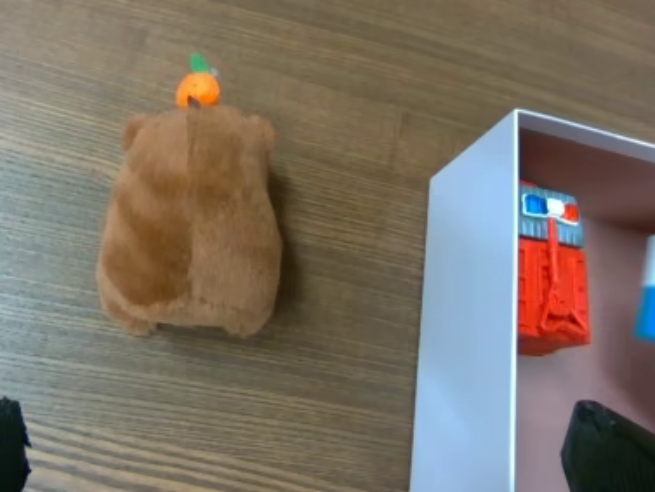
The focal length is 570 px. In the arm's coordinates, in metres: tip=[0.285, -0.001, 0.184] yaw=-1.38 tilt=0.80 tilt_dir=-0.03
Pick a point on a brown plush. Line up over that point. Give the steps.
Brown plush: pixel (190, 244)
Going straight down, the gripper lands at: (208, 419)
Offset right in the image: about -0.017 m
Offset up in the image: about 0.065 m
Image right, in the arm's axes = (cos(yaw), sin(yaw)) = (cos(-1.38), sin(-1.38)) = (0.190, -0.982)
Image up, in the arm's axes = (-sin(yaw), cos(yaw)) = (0.982, 0.190)
Move = offset right * image right + offset up * image up = -0.017 * (0.190, -0.982) + 0.065 * (0.982, 0.190) = (0.061, 0.029) m
New position = tip + move = (0.285, -0.001) + (0.061, 0.029) = (0.346, 0.028) m
Length of the move = sqrt(0.061^2 + 0.029^2) = 0.068 m
Lined up to begin with (within 0.02 m)? 0.068 >= 0.02, so no
